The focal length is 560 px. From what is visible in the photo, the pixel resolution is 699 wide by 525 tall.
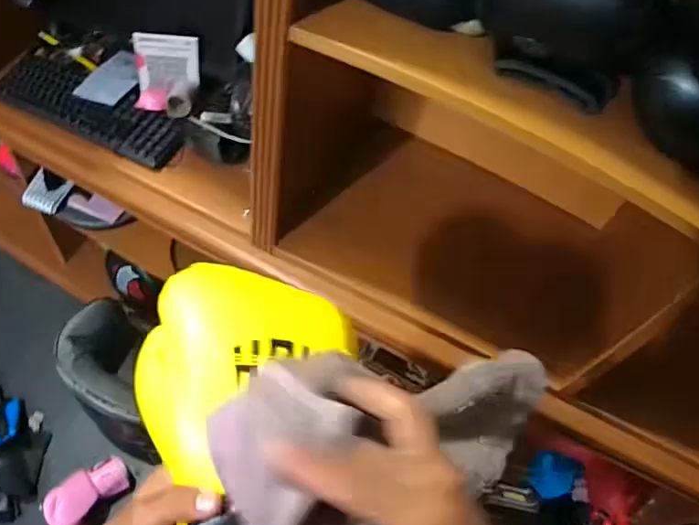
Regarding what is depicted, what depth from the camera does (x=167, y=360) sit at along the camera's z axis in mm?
339

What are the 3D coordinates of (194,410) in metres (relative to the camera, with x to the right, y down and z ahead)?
(-0.096, 0.092, 0.332)

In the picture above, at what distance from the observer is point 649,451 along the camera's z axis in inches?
28.85

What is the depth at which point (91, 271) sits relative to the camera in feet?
4.989

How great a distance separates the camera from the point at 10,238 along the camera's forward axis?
1.584 metres

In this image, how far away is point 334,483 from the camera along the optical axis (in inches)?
9.66

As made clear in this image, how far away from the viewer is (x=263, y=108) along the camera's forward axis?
0.579 m

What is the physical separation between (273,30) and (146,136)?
459 millimetres

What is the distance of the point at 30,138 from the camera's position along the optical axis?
90.3 centimetres

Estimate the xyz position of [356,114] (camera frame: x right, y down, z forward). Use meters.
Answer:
(0.013, -0.261, 0.969)

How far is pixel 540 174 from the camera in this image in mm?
952

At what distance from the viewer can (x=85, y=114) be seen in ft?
2.881

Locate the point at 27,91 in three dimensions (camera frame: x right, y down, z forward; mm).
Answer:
(-605, -328, 902)
